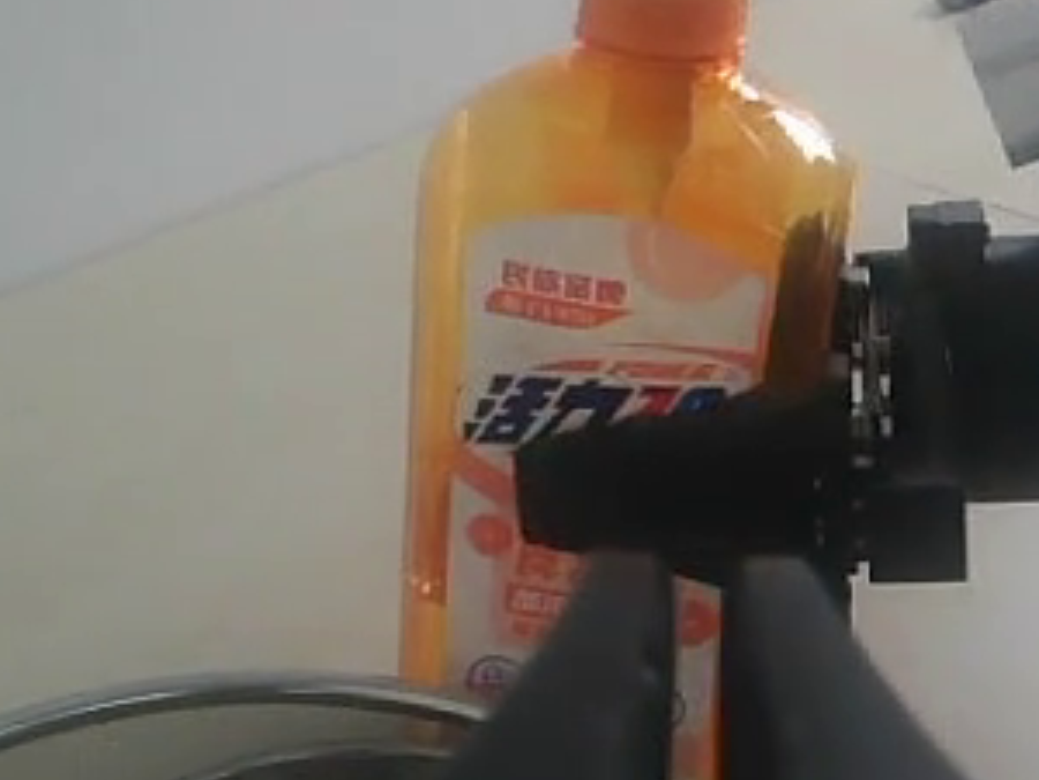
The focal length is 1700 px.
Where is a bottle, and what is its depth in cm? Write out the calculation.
Location: (635, 220)
Endpoints: (423, 180), (848, 196)
Span in the image = √((848 - 423)² + (196 - 180)²) = 425 px
Physical span ≈ 8.9 cm
Depth = focal length · physical span / span in the image = 1700 · 8.9 / 425 = 35.6 cm
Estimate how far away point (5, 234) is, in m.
0.67
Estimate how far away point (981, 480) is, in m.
0.35
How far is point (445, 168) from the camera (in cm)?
35.3
